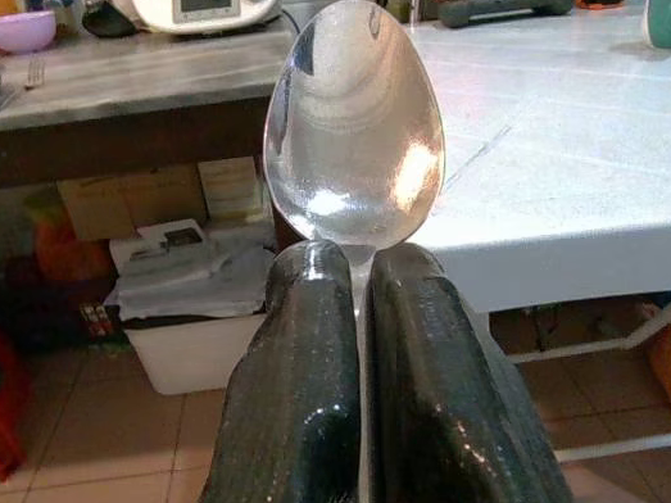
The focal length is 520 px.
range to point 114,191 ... 111.8 cm.
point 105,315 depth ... 128.7 cm.
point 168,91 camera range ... 59.1 cm.
